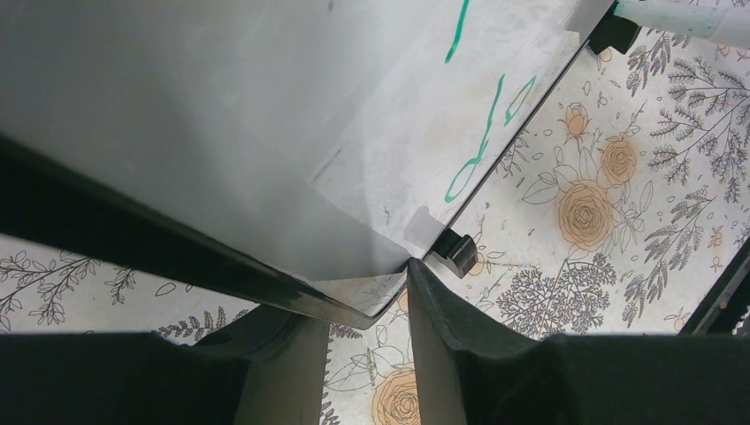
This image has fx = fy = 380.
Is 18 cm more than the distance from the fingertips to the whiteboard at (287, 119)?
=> Yes
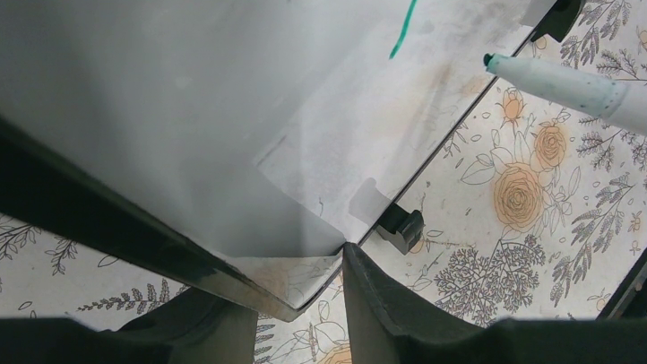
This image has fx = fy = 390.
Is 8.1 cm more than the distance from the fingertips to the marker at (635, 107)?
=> No
